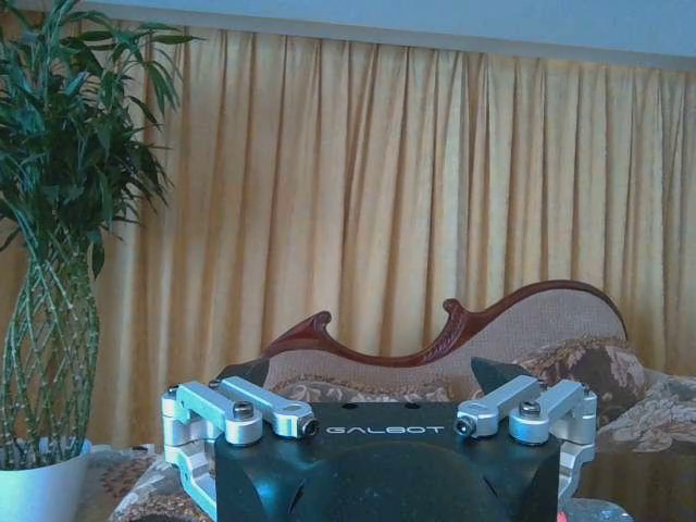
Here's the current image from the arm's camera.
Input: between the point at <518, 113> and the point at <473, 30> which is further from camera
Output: point at <518, 113>
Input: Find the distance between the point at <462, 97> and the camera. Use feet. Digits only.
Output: 7.9
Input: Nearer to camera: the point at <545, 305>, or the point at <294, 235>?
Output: point at <545, 305>
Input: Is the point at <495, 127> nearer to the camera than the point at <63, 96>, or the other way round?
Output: point at <63, 96>
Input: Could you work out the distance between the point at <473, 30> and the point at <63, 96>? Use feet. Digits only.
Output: 6.0
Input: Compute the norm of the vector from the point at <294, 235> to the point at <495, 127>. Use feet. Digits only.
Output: 4.3
